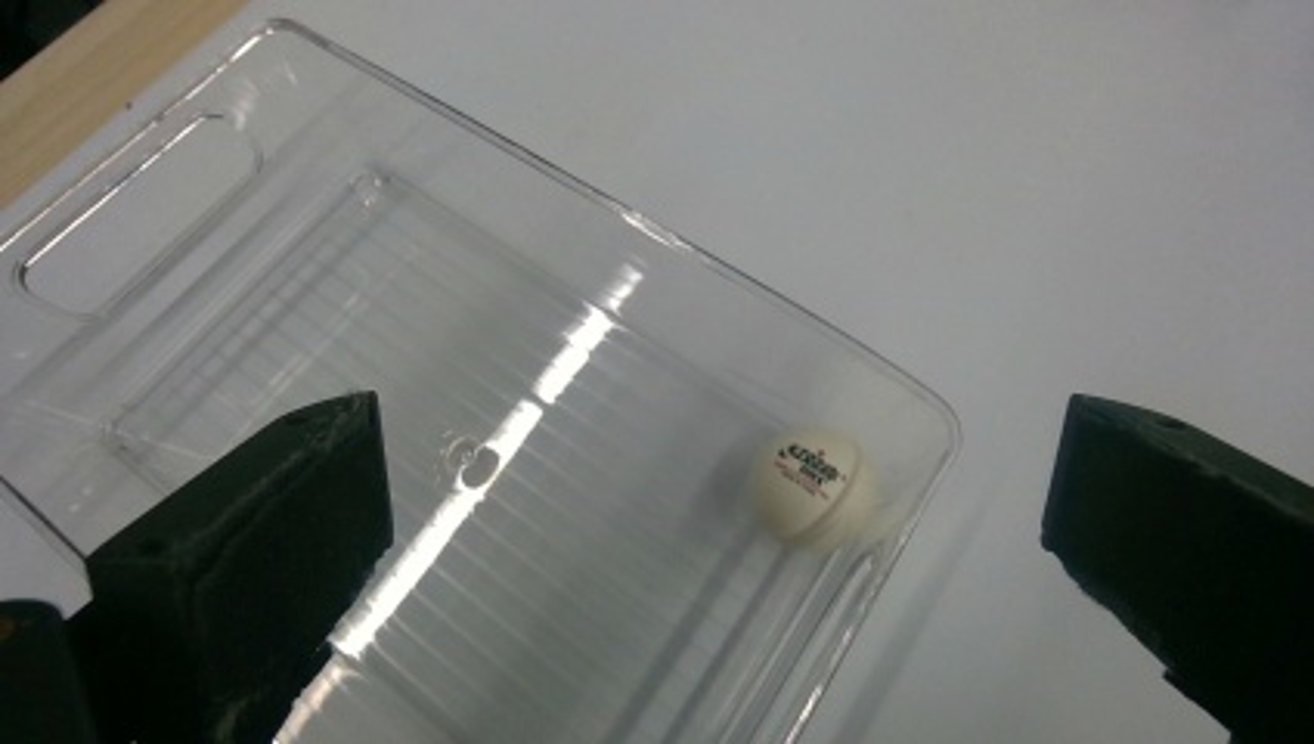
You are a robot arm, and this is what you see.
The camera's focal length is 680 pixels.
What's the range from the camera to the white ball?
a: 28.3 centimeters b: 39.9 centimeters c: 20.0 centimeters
c

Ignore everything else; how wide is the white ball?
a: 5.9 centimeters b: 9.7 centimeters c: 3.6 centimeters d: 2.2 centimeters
c

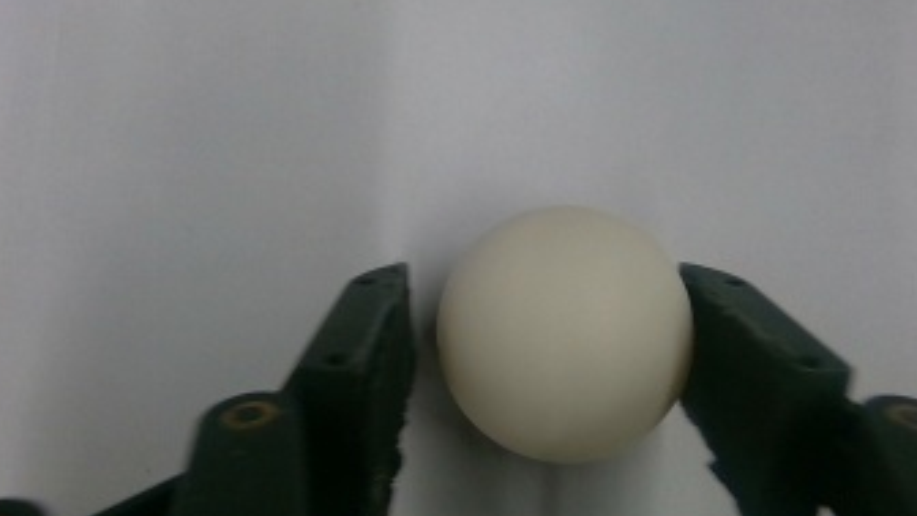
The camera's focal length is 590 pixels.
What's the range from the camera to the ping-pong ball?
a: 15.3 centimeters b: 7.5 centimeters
b

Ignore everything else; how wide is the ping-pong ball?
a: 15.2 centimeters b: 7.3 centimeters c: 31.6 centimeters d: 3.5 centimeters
d

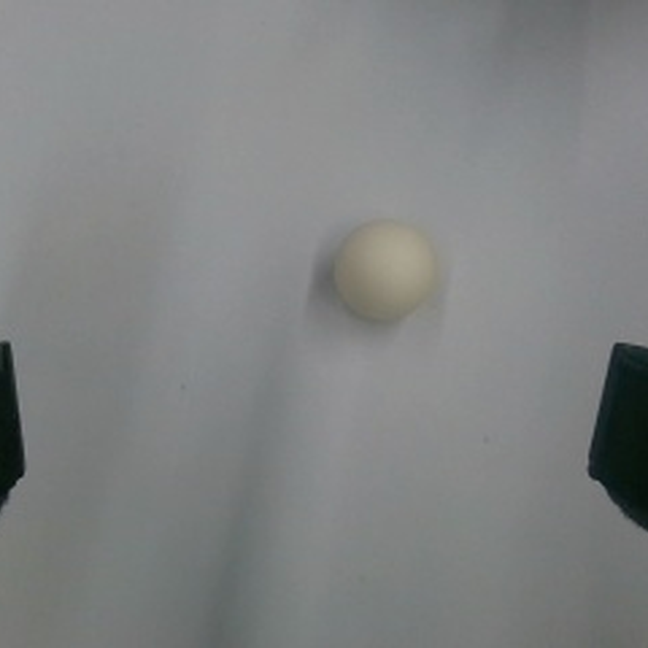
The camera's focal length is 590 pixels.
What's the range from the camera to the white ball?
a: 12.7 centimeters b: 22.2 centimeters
b

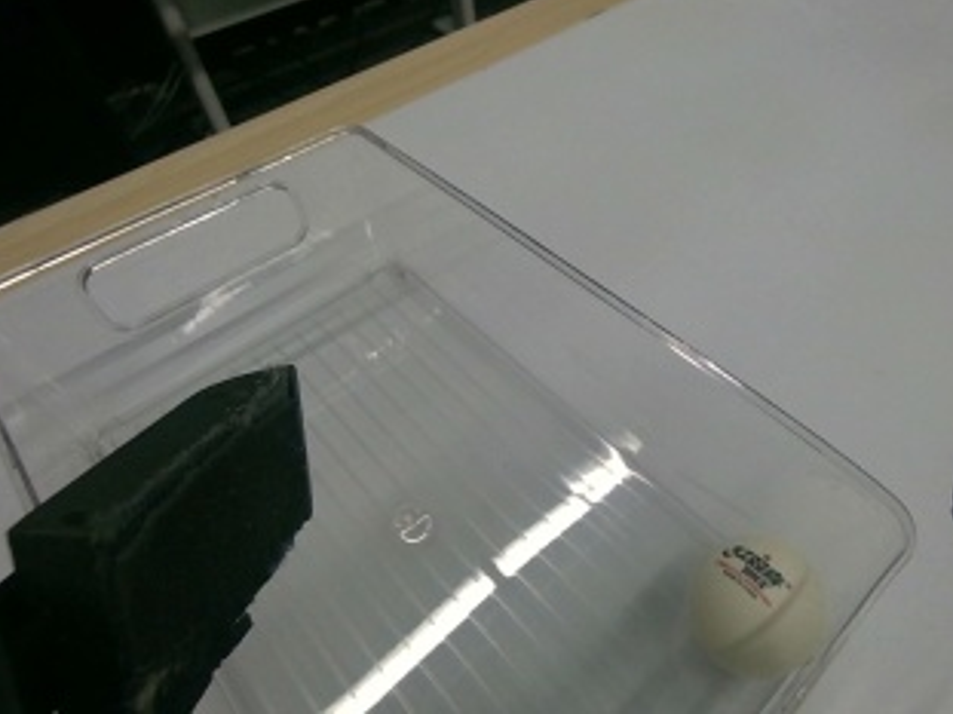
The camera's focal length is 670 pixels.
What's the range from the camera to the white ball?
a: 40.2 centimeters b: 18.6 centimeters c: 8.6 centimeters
b

